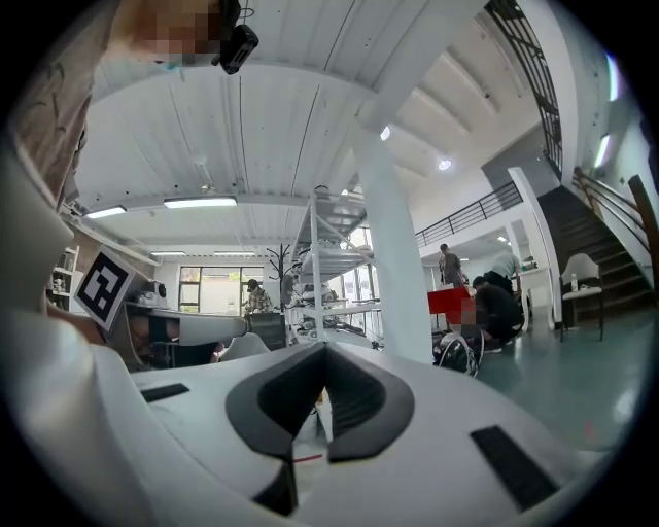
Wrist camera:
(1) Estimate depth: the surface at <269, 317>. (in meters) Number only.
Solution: 1.777
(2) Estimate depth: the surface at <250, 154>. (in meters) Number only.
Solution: 1.498
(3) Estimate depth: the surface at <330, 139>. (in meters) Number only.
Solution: 1.461
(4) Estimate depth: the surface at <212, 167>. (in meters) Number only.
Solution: 1.515
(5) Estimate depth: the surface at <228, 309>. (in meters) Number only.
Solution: 3.935
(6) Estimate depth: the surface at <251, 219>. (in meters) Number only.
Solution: 2.894
